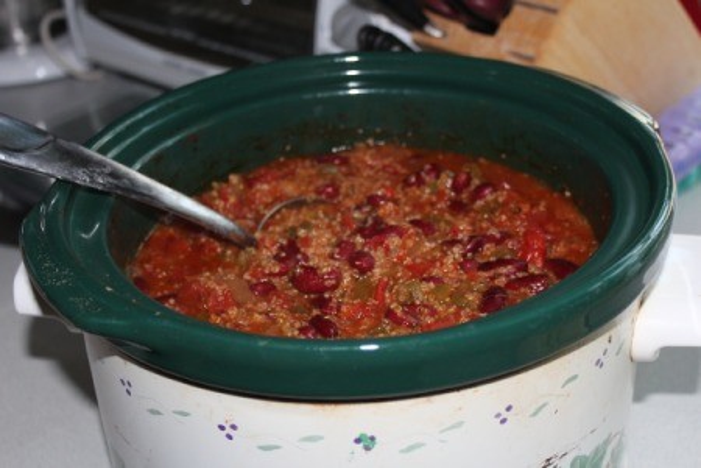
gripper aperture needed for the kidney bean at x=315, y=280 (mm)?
10 millimeters

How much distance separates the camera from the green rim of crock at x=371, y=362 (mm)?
563 millimeters

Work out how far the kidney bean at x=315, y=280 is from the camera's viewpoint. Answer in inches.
27.1 inches

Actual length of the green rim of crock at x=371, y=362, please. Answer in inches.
9.4 inches

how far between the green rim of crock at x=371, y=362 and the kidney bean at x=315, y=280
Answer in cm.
12.9 centimeters

